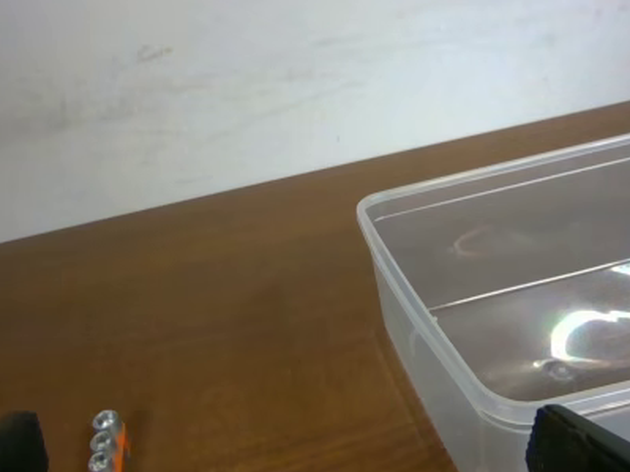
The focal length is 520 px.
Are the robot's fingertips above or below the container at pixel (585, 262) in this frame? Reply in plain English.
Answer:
The robot's fingertips appear below the container at pixel (585, 262) in the frame.
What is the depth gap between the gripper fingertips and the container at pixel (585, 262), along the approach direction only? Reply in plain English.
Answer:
I'd say 26.2 cm.
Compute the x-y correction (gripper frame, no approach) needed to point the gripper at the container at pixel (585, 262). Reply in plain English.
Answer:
Go 21.5 cm right and 9.8 cm down.
